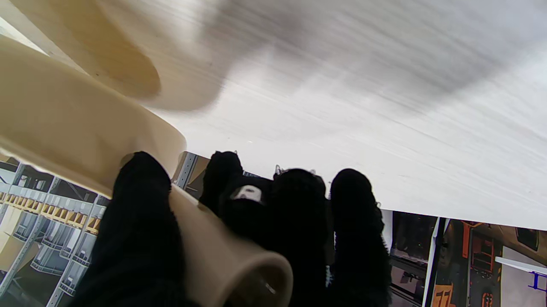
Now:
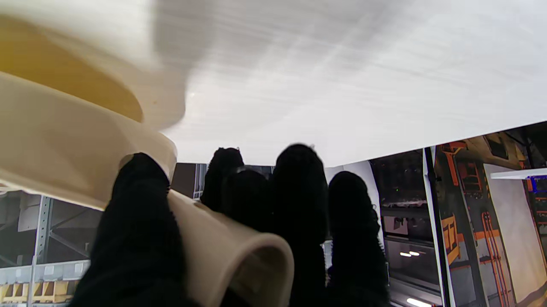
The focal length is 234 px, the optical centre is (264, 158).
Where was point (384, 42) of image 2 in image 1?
[365, 162]
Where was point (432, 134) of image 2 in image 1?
[414, 208]
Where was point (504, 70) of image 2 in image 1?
[439, 191]
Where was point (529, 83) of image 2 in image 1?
[461, 202]
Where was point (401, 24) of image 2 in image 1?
[372, 160]
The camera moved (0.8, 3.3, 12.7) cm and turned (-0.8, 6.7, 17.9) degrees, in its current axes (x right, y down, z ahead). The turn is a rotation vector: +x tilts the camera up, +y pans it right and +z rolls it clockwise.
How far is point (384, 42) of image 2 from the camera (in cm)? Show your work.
In image 1: (365, 162)
Lens distortion: small
With the camera's turn undone = (365, 162) rotated by (0.8, -6.7, -17.9) degrees = (330, 133)
Disparity in y = 133 - 42 = 91 px
Pixels from centre = 133 - 158 = -25 px
Depth = (focal length · move down - pixels from centre · move ahead) / disparity = (234 · 3.3 - (-25) · 12.7) / 91 = (772.2 - (-317.5)) / 91 = 1089.7 / 91 = 12.0 cm
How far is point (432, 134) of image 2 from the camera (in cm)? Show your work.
In image 1: (414, 208)
Lens distortion: small
With the camera's turn undone = (414, 208) rotated by (0.8, -6.7, -17.9) degrees = (385, 160)
Disparity in x = 385 - 432 = -47 px
Pixels from centre = 385 - 264 = 121 px
Depth = (focal length · move right - pixels from centre · move ahead) / disparity = (234 · 0.8 - 121 · 12.7) / (-47) = (187.2 - 1536.7) / (-47) = -1349.5 / (-47) = 28.7 cm
